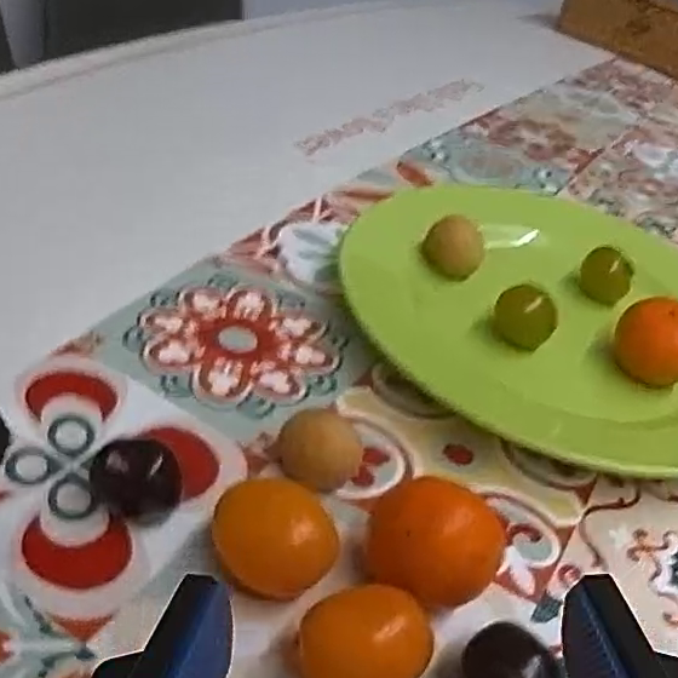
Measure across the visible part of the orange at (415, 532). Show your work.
Physical size ≈ 3.8 cm
Edges: (371, 511), (497, 571)
Apparent size = √((497 − 371)² + (571 − 511)²) = 140 px
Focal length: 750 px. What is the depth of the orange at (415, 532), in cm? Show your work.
Distance from the camera = focal length × physical size / apparent size = 750 × 3.8 / 140 = 20.4 cm
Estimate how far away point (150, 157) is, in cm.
40.7
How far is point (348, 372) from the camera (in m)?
0.29
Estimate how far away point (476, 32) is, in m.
0.85
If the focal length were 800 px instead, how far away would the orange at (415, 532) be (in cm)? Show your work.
Distance from the camera = focal length × physical size / apparent size = 800 × 3.8 / 140 = 21.7 cm
